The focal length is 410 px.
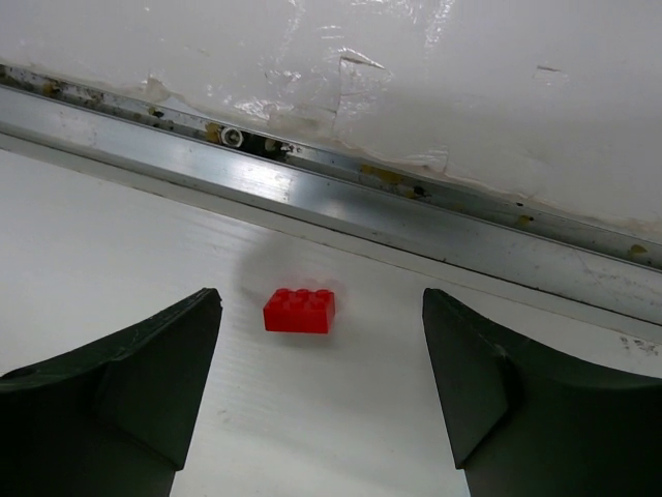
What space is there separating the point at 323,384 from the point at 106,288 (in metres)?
0.102

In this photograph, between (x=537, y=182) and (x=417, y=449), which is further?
(x=417, y=449)

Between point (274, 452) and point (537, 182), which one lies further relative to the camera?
point (274, 452)

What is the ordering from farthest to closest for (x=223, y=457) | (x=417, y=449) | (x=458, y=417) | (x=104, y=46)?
(x=223, y=457) → (x=417, y=449) → (x=104, y=46) → (x=458, y=417)

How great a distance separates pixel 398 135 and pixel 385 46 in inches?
1.06

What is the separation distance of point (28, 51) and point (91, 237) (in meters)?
0.070

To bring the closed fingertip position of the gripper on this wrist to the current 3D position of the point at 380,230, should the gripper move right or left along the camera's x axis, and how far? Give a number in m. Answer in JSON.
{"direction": "right", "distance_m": 0.022}

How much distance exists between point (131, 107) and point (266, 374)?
0.390ft

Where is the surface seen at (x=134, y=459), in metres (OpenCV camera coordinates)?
(-0.045, 0.046, 0.091)

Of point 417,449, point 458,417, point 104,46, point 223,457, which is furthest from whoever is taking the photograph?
point 223,457

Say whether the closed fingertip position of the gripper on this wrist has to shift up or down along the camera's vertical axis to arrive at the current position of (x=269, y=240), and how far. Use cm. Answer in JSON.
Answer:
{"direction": "up", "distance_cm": 2.1}

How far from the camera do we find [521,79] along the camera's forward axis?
0.120 meters

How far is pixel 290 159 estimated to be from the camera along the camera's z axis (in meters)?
0.146

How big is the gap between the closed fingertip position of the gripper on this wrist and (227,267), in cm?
4.0

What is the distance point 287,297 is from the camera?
0.155 meters

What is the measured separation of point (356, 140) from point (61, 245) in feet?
0.436

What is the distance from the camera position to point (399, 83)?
4.96 inches

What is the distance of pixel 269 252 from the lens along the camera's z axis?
6.09 inches

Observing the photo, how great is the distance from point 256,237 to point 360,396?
79 mm

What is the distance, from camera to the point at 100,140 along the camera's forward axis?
0.493 ft

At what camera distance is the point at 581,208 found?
0.130 meters

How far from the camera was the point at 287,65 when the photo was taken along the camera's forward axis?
0.425ft

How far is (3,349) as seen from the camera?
19.6cm

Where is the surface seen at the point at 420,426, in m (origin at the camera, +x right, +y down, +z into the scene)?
(0.036, 0.072, 0.169)

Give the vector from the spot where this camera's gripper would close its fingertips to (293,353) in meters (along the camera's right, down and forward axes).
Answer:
(-0.011, 0.025, 0.018)

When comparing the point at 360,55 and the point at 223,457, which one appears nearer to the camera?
the point at 360,55

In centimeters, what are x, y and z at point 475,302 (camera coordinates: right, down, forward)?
(5.1, 1.8, 14.6)
